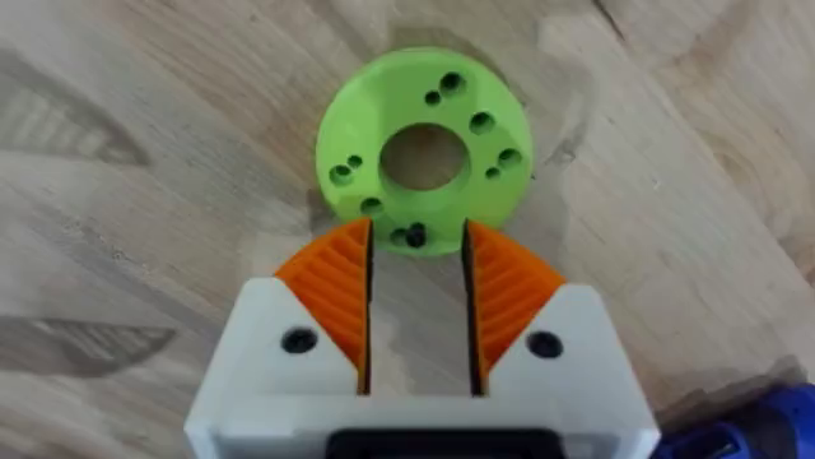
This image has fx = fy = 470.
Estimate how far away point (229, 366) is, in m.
0.11
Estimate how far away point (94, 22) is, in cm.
17.6
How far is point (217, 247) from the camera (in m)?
0.23
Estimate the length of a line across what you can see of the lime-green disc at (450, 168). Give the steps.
Actual span ~ 9.0 cm
Edges: (340, 90), (511, 212)
Span in pixels = sqrt((511 - 340)**2 + (212 - 90)**2) = 210 px
